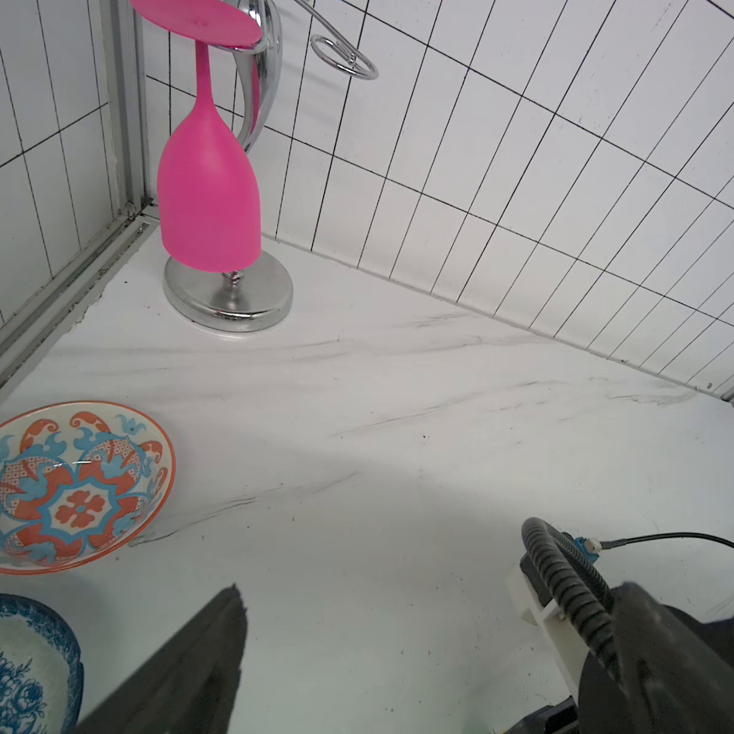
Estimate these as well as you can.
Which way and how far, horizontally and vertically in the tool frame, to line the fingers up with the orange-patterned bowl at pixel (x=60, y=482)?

left by 10.5 in, down by 4.9 in

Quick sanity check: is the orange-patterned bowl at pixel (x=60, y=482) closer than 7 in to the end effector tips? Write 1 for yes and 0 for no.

0

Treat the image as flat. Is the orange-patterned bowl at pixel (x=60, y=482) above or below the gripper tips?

above

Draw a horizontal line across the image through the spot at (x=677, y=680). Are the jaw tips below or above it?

above

